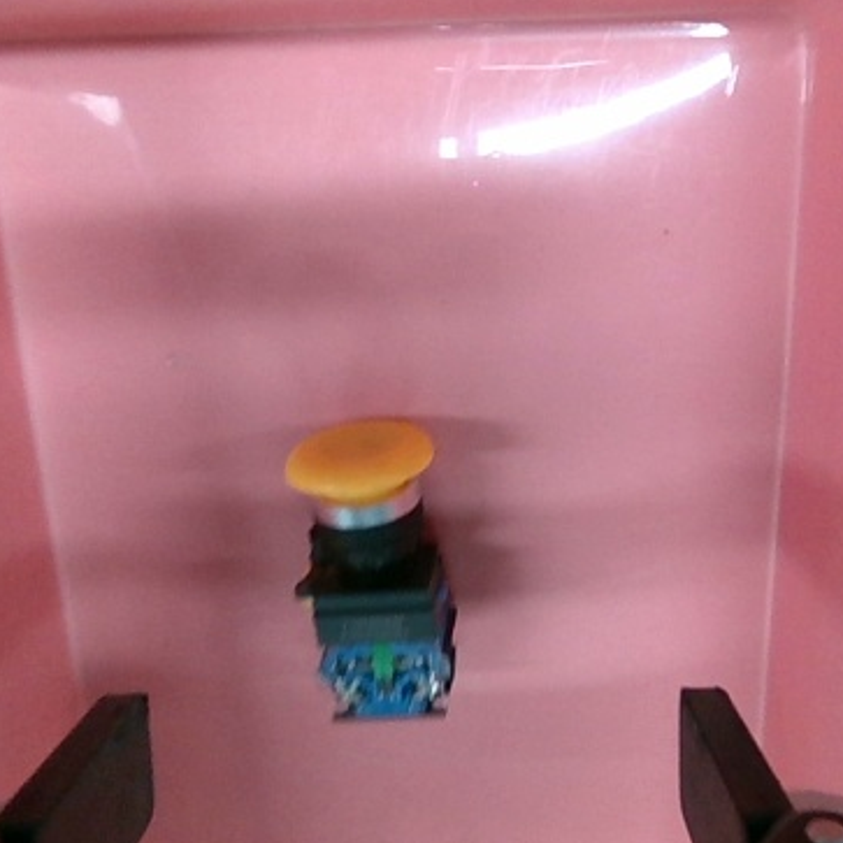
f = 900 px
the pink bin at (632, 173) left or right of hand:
right
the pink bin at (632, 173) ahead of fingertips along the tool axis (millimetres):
81
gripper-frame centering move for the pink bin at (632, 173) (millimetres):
right: 52 and up: 105
